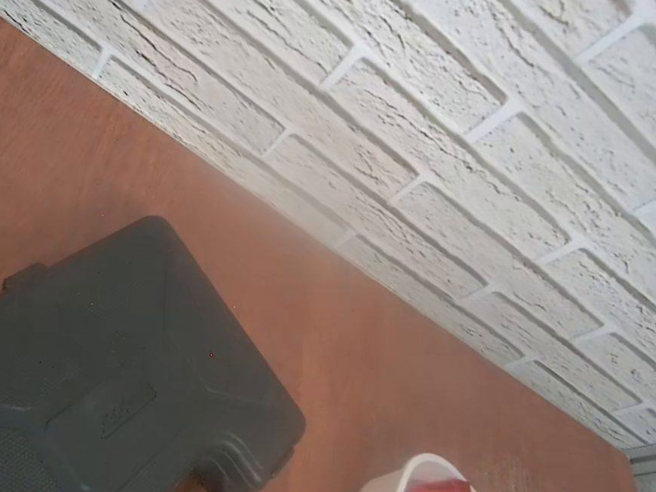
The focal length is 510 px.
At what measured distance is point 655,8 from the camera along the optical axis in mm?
459

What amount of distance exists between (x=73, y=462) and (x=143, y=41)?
14.54 inches

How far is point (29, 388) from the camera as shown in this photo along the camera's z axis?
0.239m

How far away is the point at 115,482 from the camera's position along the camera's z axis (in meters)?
0.249

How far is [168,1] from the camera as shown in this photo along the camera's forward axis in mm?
444

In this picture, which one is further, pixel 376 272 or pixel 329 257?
pixel 376 272

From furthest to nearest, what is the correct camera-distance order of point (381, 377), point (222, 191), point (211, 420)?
point (381, 377) > point (222, 191) > point (211, 420)

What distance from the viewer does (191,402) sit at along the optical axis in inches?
12.04

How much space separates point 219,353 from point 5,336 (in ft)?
0.459

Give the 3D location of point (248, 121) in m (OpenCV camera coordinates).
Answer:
(-0.083, -0.116, 0.522)

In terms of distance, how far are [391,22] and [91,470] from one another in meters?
0.395

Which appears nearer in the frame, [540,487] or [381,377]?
[381,377]

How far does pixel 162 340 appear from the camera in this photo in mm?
311

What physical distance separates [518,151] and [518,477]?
0.347m

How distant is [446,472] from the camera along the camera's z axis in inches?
17.92

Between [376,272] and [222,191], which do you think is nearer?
[222,191]

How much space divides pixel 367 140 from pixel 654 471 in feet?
2.231

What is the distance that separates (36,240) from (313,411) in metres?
0.279

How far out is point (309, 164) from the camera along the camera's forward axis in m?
0.556

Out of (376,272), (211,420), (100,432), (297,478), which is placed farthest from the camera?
(376,272)

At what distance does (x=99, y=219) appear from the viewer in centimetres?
40.0

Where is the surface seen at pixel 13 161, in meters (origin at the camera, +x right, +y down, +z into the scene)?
(-0.249, -0.065, 0.365)

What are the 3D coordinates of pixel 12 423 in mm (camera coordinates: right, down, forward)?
(-160, 85, 225)
